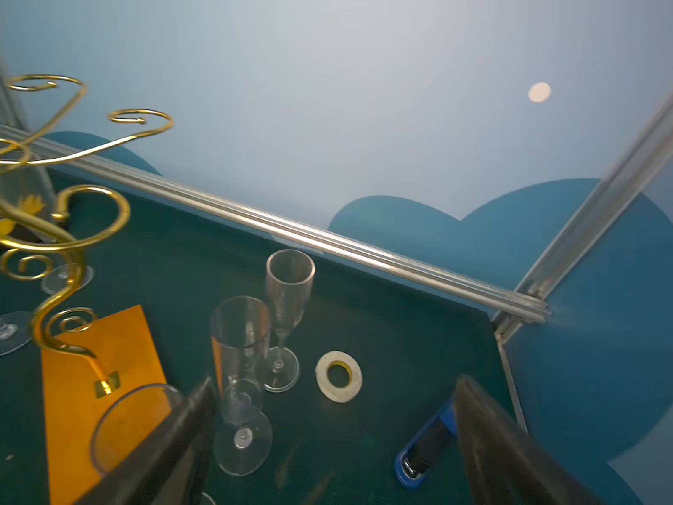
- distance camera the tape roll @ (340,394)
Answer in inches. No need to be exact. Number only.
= 17
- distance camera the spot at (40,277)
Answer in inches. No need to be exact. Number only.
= 19
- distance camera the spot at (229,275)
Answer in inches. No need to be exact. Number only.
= 22
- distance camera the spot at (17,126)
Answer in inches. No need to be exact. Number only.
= 25
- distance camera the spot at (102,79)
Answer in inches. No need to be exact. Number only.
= 21
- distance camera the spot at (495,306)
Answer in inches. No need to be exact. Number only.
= 22
